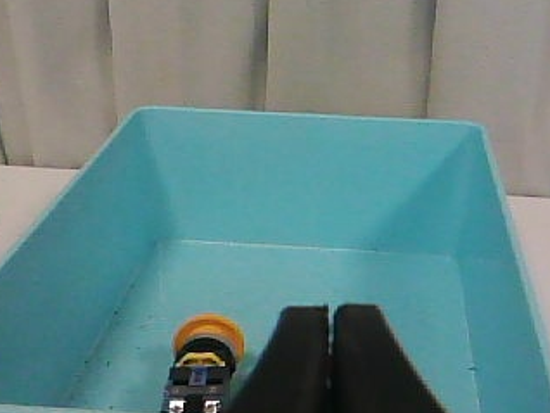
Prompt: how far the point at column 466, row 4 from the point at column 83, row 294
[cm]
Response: About 33.2 cm

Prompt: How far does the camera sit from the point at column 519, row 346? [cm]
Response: About 37.2 cm

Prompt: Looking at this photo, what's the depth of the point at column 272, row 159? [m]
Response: About 0.576 m

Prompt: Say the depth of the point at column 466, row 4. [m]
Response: About 0.599 m

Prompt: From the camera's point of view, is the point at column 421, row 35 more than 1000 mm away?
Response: No

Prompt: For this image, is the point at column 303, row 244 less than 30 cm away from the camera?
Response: No

